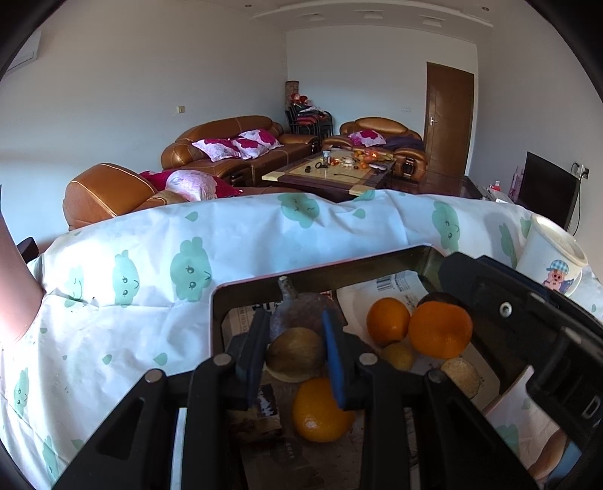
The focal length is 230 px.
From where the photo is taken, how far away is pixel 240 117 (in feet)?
8.848

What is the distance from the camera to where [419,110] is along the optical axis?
2988 mm

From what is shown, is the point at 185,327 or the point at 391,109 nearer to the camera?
the point at 185,327

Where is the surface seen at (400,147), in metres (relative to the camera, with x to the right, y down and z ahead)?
(1.553, -1.631, 2.858)

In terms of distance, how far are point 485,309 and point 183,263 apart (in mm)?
235

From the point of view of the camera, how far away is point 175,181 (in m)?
1.106

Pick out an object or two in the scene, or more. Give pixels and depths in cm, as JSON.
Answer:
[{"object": "metal tray", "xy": [222, 302], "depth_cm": 16.5}, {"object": "brownish round fruit", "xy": [296, 354], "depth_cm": 9.9}, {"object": "cloth-covered worktop", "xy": [132, 302], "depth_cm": 19.9}]

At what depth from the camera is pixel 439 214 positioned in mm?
228

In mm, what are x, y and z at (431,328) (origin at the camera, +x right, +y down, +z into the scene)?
(85, 44, 121)

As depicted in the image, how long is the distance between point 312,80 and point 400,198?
14.950ft

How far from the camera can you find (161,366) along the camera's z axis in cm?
14.7

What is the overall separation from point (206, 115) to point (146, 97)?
3.001 ft

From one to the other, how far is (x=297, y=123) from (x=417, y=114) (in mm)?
2147

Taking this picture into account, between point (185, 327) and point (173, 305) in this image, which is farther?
point (173, 305)

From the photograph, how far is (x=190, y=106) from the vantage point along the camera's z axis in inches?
84.17

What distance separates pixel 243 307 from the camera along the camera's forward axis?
0.181m

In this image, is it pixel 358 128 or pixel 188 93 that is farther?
pixel 358 128

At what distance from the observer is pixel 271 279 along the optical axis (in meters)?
0.168
